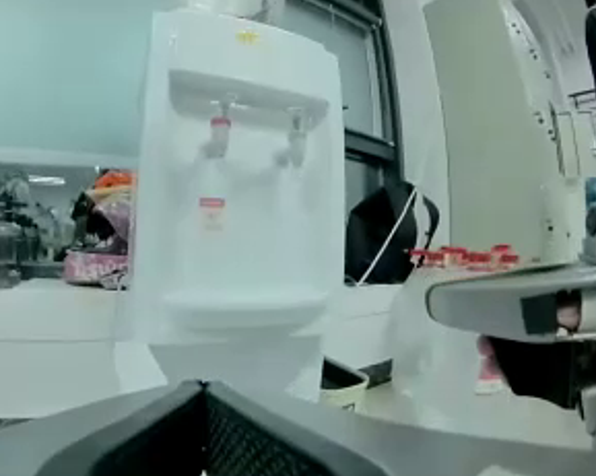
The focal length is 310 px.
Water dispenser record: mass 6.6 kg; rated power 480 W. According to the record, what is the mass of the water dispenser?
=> 6.6 kg.
Quick one: how much further out is point 3,71 than point 38,297? No need to be exact.
=> 6 inches.
The dispenser at 232,190 is how far from point 38,297? No need to be exact.
=> 20 inches.
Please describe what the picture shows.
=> The picture shows a white water dispenser with two taps in front of a window, with assorted items on a ledge to the left, a black bag and red-topped objects to the right, and parts of dark and grey equipment in the foreground.
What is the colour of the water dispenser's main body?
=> White.
Can you tell how far point 285,99 is from the camera? No need to be exact.
=> 17 inches.
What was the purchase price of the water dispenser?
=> The photo cannot show that.
Given point 436,21 and the dispenser at 232,190, return the one farther from the camera.
=> Point 436,21.
